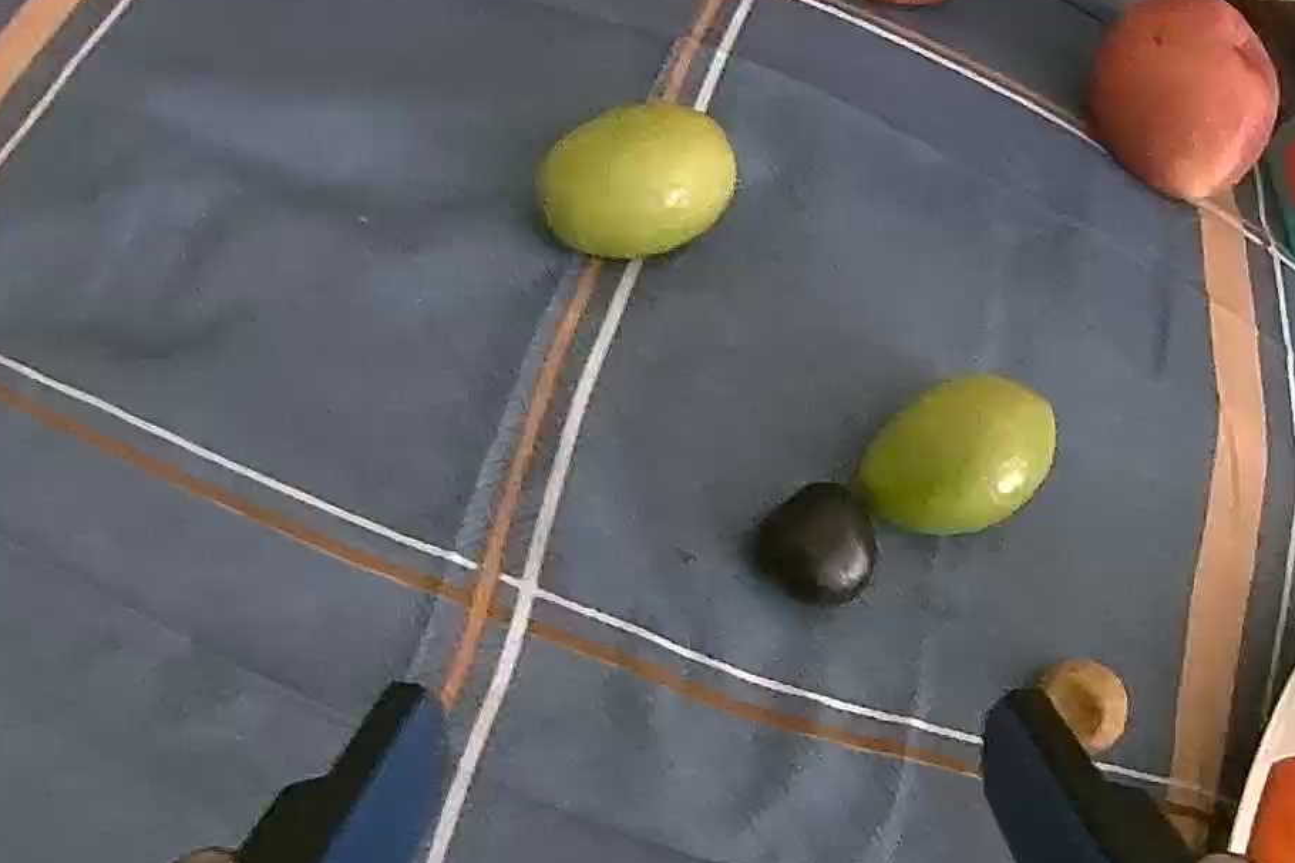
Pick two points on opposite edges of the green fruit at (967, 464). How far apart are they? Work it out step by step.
Physical span ~ 3.7 cm
Edges: (914, 398), (1008, 516)
Apparent span = sqrt((1008 - 914)**2 + (516 - 398)**2) = 151 px
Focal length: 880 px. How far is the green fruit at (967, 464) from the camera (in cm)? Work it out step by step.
Distance from the camera = focal length * physical span / apparent span = 880 * 3.7 / 151 = 21.6 cm
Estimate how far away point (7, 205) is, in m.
0.19
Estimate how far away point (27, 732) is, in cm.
15.4
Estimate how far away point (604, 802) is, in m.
0.19
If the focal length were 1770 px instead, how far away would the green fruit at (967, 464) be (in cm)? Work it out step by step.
Distance from the camera = focal length * physical span / apparent span = 1770 * 3.7 / 151 = 43.4 cm
